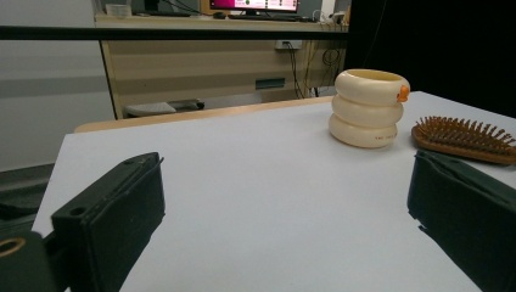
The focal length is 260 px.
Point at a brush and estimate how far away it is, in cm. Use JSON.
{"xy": [466, 136], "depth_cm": 37.1}
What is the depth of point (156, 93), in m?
1.42
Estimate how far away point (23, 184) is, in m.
1.28
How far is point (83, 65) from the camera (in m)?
1.19
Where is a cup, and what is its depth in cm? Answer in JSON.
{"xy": [368, 108], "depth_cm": 35.9}
